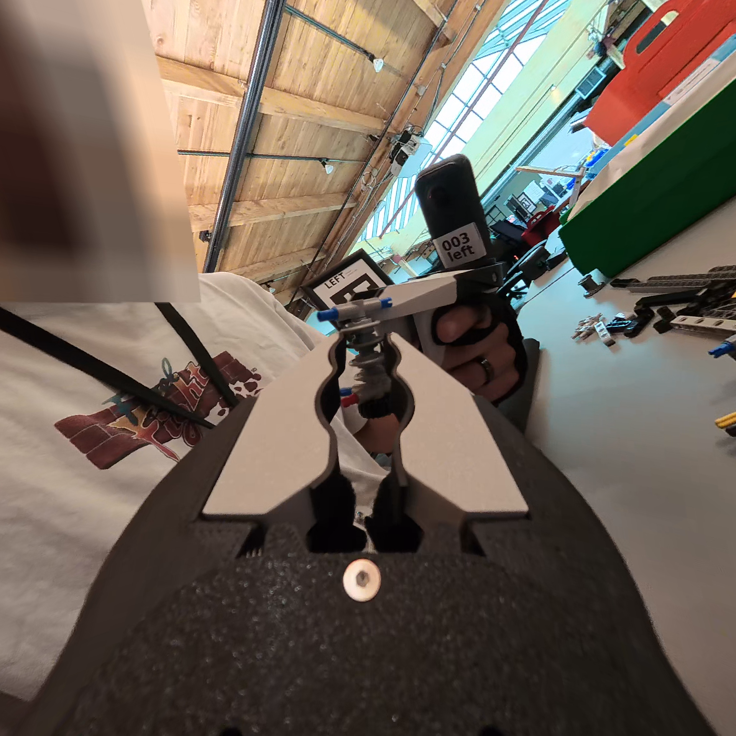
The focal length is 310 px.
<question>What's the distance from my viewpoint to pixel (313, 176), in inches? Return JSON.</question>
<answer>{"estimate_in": 178.8}</answer>
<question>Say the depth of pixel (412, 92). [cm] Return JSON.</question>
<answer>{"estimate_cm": 440.2}</answer>
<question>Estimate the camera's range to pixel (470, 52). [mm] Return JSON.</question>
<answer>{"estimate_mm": 3966}</answer>
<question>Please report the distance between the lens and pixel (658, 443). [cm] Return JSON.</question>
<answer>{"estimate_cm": 17.5}</answer>
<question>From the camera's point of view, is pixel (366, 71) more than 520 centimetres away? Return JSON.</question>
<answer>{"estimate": false}</answer>
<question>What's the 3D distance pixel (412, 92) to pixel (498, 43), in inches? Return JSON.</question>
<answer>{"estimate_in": 73.8}</answer>
